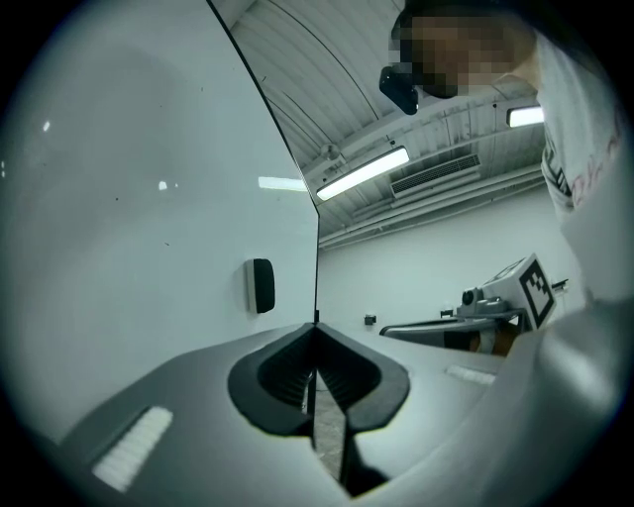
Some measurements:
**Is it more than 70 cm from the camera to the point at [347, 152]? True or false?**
True

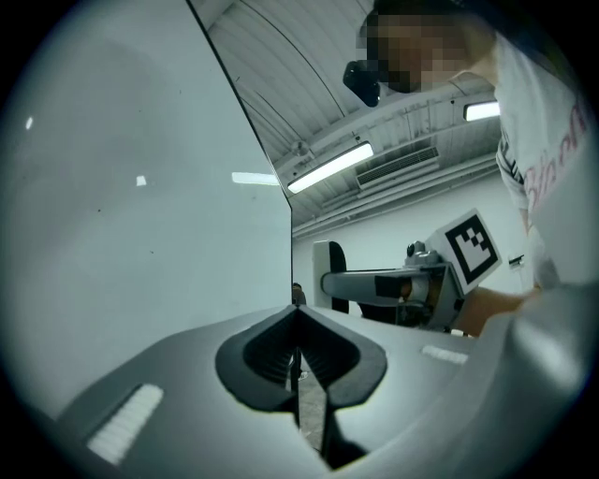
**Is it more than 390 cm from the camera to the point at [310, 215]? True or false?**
False

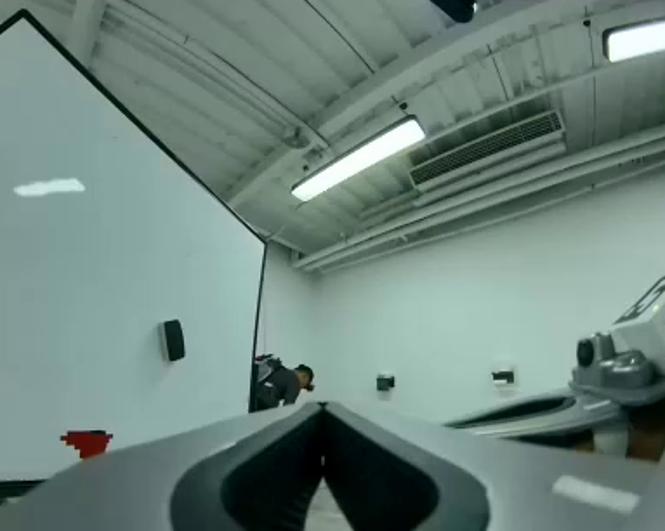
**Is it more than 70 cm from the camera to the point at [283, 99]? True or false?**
True

